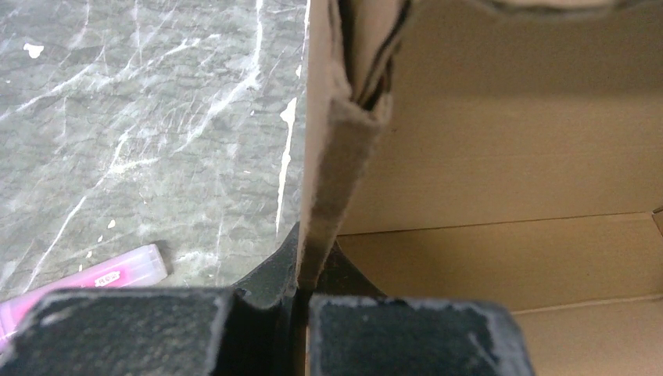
Can you tell me whether the surface at column 277, row 26 or the surface at column 512, row 173 is closer to the camera?
(A) the surface at column 277, row 26
(B) the surface at column 512, row 173

(B)

Give me the depth of the surface at column 491, row 334.
(A) 3.2 cm
(B) 2.1 cm

(A)

What's the camera depth reading for the surface at column 120, row 27?
(A) 34.4 cm
(B) 17.4 cm
(C) 24.4 cm

(C)

At what distance from the camera does the surface at column 511, row 291 appear?
(A) 21.5 cm
(B) 12.7 cm
(C) 36.3 cm
(D) 7.5 cm

(A)

